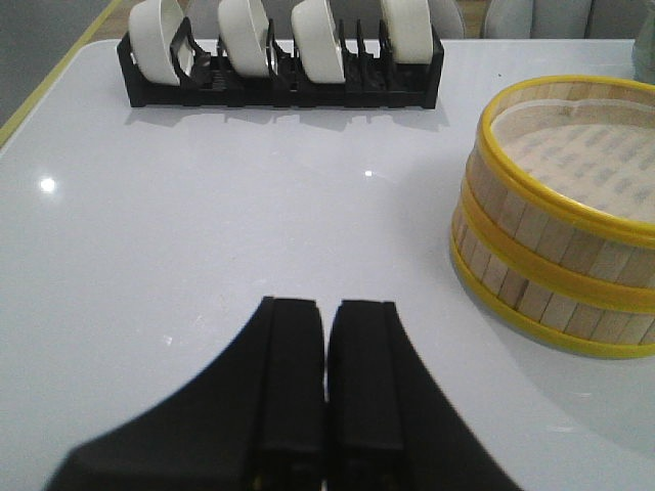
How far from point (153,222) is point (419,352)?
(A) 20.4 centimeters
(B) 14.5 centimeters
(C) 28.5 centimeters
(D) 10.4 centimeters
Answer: (C)
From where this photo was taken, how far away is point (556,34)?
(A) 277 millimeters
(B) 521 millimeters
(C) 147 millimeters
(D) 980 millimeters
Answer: (D)
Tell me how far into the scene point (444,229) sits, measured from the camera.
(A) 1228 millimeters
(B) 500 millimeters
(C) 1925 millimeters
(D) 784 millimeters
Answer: (B)
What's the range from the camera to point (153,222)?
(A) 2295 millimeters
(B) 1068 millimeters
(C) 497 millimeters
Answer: (C)
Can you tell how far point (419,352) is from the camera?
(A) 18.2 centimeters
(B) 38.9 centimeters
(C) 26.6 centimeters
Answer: (B)
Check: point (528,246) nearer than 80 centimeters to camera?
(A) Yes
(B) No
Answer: (A)
